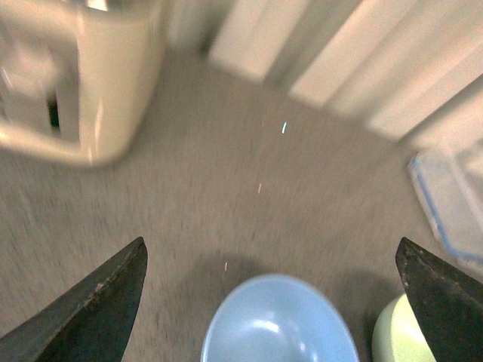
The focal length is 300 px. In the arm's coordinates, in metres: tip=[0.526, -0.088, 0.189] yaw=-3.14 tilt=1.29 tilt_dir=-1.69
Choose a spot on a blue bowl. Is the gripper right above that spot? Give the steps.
Blue bowl: at (279, 320)
Going straight down, the gripper lands: below the picture
Error right in the picture ≈ 0.102 m
Error up in the picture ≈ 0.042 m
Picture right, in the arm's axes = (cos(yaw), sin(yaw)) = (cos(-3.14), sin(-3.14)) = (-1.000, -0.002)
Picture up, in the arm's axes = (-sin(yaw), cos(yaw)) = (0.002, -1.000)
Move = error right · picture right + error up · picture up = 0.102 · (-1.000, -0.002) + 0.042 · (0.002, -1.000) = (-0.102, -0.042) m
Target = tip + move = (0.526, -0.088) + (-0.102, -0.042) = (0.424, -0.130) m
Length of the move = √((-0.102)² + (-0.042)²) = 0.110 m
Lined up (within 0.02 m)? 0.110 ≥ 0.02, so no
